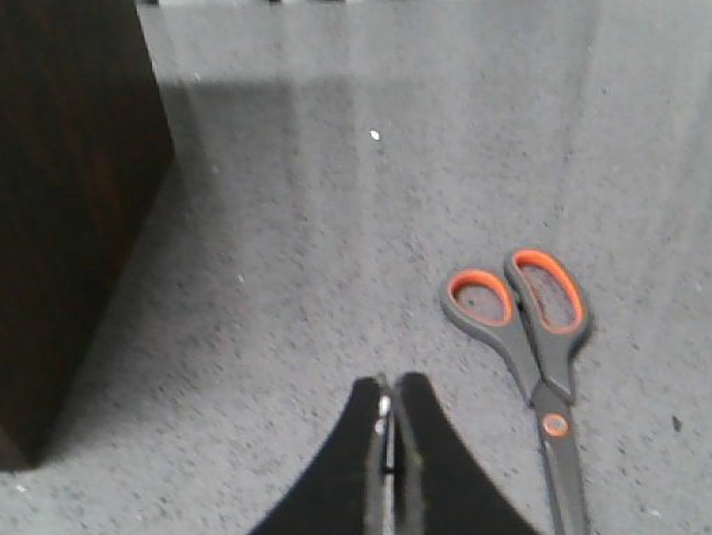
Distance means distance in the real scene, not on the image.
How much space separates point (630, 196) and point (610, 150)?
5.2 centimetres

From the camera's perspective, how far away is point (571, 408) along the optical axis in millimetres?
333

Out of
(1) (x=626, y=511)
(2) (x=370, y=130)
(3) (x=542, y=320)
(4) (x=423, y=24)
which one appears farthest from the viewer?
(4) (x=423, y=24)

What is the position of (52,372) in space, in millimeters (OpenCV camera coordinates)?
(-144, 49, 339)

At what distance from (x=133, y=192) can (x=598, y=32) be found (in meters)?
0.431

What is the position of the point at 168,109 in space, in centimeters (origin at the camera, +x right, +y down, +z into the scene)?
(-14.8, -12.5, 54.8)

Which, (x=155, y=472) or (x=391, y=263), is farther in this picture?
(x=391, y=263)

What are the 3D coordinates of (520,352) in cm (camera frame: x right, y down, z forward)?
(8.4, 4.3, 34.6)

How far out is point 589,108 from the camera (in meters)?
0.518

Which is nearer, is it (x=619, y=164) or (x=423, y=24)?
(x=619, y=164)

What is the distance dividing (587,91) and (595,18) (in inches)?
5.26

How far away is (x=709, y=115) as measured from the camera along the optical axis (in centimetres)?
50.4

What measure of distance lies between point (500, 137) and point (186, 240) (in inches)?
9.27

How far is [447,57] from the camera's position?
23.13 inches

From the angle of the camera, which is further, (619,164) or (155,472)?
(619,164)

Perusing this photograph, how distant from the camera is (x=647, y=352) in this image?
353 mm

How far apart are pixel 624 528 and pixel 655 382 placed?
0.081 metres

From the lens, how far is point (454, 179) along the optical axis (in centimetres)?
46.5

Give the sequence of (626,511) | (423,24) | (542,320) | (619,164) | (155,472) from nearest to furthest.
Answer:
(626,511) → (155,472) → (542,320) → (619,164) → (423,24)

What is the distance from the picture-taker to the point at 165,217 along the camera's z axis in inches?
17.79

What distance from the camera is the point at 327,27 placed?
640 millimetres

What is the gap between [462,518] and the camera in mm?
74

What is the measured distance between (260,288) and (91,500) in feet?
0.455
